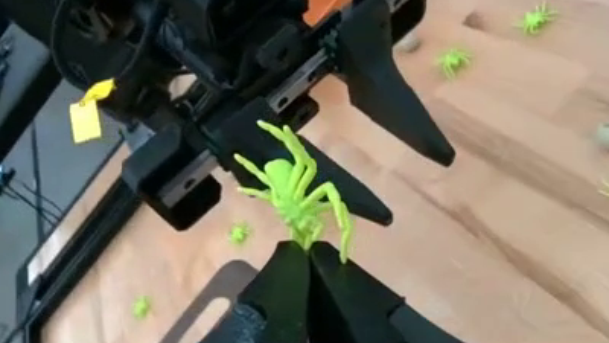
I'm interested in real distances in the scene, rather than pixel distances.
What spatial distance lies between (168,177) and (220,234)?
319mm

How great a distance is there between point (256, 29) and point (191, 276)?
1.192ft

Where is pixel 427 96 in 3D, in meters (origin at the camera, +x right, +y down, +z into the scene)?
(0.105, -0.065, 0.440)

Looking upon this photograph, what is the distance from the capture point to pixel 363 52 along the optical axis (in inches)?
8.88

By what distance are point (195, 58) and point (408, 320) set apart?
189mm

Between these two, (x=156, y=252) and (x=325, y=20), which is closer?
(x=325, y=20)

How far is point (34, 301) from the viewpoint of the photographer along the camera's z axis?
2.271 feet

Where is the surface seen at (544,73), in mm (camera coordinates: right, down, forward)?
(175, -71, 379)

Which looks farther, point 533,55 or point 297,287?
point 533,55

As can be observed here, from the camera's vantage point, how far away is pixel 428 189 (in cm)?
39.3

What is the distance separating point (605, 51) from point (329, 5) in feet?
1.01

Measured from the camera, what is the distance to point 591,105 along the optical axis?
34.5 cm

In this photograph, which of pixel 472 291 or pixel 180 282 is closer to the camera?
pixel 472 291

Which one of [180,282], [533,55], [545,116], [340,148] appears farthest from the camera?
[180,282]

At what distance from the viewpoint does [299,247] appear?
0.325 ft

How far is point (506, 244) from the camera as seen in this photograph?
0.33 meters

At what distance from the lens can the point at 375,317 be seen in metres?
0.07

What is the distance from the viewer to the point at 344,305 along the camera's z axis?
7.4 centimetres

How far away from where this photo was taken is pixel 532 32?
40.4 cm

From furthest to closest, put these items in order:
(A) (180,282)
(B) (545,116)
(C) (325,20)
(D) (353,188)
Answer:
1. (A) (180,282)
2. (B) (545,116)
3. (C) (325,20)
4. (D) (353,188)

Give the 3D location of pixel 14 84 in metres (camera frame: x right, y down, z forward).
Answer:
(-0.545, -0.163, 0.879)

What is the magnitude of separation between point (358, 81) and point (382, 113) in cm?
1.9

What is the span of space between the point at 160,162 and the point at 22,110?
0.80 meters
